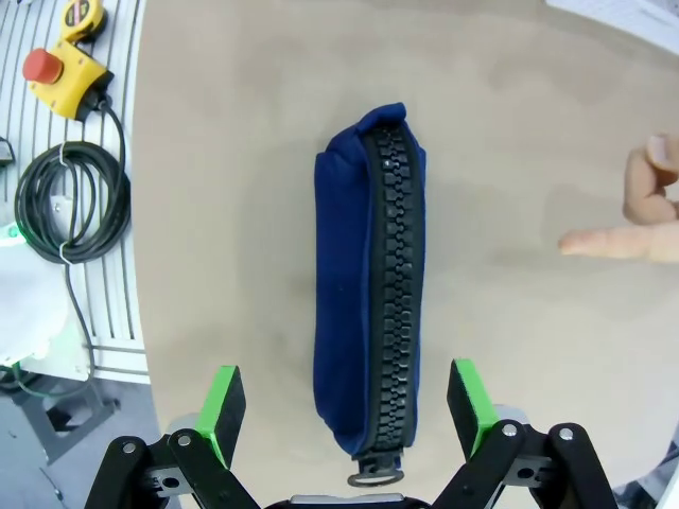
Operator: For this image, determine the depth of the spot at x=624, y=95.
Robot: 259 millimeters
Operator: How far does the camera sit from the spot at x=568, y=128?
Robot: 265 millimeters
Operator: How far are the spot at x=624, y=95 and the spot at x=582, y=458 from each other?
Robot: 332 millimeters
